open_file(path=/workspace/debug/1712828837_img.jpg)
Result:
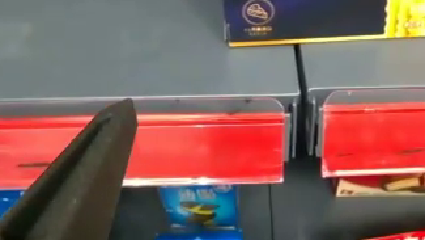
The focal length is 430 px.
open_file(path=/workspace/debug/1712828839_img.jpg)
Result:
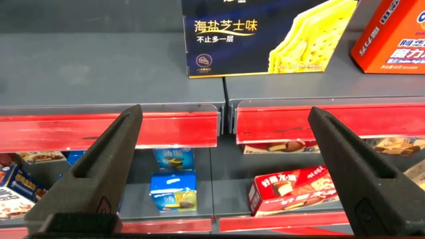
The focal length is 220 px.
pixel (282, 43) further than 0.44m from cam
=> no
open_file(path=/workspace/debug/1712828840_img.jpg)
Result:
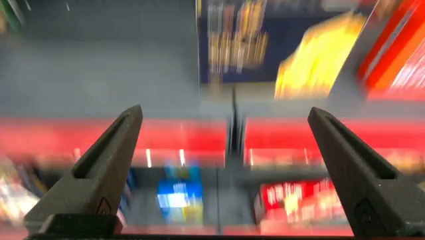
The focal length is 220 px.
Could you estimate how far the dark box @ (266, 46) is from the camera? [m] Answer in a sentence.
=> The camera is 0.217m from the dark box @ (266, 46).
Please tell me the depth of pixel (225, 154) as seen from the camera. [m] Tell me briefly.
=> Estimated at 0.216m.
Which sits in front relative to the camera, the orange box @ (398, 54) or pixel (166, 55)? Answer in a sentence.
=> The orange box @ (398, 54) is nearer the lens.
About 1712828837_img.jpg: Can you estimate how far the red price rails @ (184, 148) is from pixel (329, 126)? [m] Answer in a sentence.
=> It's about 0.074m.
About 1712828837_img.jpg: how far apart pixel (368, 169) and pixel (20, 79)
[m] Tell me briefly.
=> Roughly 0.191m.
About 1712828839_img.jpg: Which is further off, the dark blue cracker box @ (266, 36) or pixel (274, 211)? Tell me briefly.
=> Probably pixel (274, 211).
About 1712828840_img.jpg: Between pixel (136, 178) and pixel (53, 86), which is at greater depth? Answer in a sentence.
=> Pixel (136, 178) is further away.
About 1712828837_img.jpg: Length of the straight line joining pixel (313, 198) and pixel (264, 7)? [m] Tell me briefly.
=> Somewhere around 0.433m.
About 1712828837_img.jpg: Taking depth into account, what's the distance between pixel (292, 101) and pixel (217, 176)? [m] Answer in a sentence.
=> They're about 0.055m apart.
